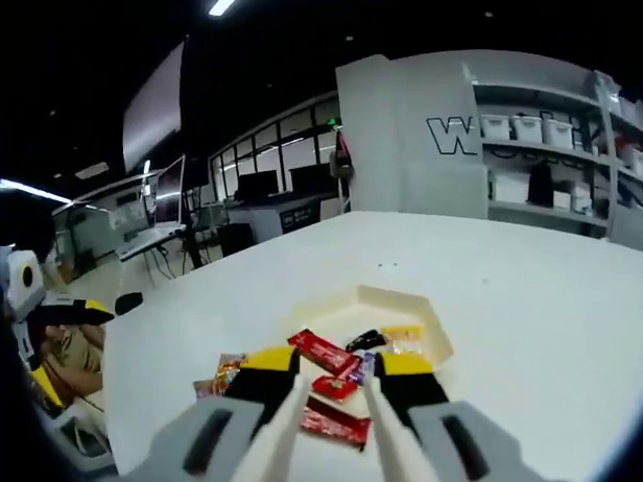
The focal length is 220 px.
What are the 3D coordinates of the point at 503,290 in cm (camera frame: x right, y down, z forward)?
(33.2, 8.8, 29.0)

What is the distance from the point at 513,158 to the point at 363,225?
2096 mm

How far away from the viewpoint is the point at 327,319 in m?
0.306

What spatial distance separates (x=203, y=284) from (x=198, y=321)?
0.181m

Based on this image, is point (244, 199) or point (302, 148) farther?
point (302, 148)

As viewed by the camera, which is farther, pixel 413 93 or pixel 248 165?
pixel 248 165

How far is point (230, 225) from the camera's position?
2551 millimetres

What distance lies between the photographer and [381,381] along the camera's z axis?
0.245 ft

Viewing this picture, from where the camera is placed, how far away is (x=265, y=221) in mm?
2352

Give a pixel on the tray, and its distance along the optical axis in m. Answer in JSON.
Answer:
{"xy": [441, 347], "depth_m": 0.188}

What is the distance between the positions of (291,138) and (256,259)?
148.48 inches

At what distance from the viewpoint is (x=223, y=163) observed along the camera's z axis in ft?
17.107

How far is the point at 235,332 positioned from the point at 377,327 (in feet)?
0.716

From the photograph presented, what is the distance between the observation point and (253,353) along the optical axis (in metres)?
0.260

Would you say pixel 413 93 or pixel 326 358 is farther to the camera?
pixel 413 93

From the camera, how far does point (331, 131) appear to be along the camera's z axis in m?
3.287

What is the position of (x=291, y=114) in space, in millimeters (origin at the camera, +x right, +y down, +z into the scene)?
(-581, -2353, 3543)

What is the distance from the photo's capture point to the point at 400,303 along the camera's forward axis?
29.2 centimetres
